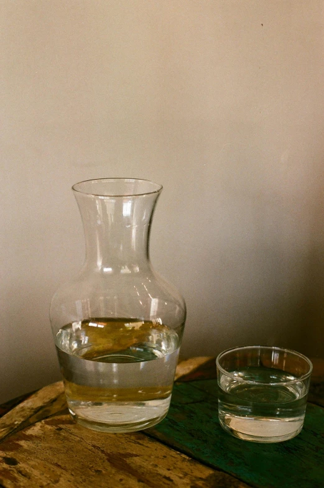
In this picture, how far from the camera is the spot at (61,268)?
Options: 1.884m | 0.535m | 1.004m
1.004m
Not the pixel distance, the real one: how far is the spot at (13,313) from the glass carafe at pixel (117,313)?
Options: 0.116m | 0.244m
0.244m
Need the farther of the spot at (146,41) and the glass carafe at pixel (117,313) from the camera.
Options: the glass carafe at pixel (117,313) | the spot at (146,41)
the spot at (146,41)
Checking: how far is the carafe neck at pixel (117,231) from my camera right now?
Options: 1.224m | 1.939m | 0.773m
0.773m
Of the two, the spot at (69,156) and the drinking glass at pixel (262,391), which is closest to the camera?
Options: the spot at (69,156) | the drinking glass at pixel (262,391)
the drinking glass at pixel (262,391)
